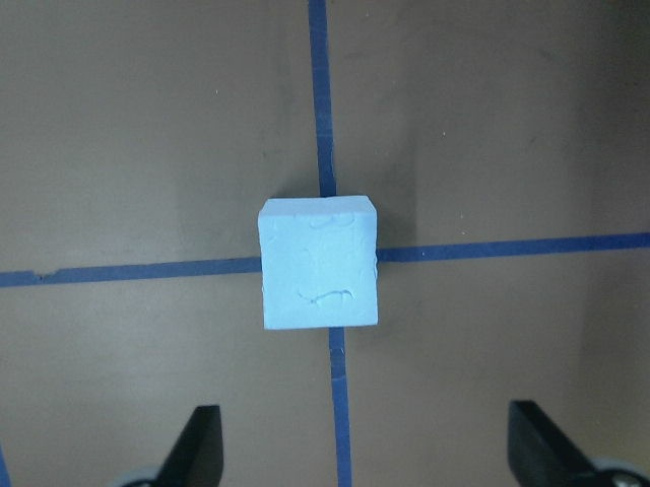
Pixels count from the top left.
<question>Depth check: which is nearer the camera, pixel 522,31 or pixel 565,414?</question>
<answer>pixel 522,31</answer>
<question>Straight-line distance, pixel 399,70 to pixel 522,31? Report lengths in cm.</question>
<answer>7</answer>
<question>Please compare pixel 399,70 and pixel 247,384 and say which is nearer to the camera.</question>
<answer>pixel 399,70</answer>
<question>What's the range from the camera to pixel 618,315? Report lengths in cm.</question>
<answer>30</answer>
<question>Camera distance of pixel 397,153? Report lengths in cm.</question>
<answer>27</answer>
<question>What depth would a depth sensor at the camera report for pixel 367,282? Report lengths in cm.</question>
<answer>24</answer>
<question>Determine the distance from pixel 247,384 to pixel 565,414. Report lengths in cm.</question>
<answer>21</answer>
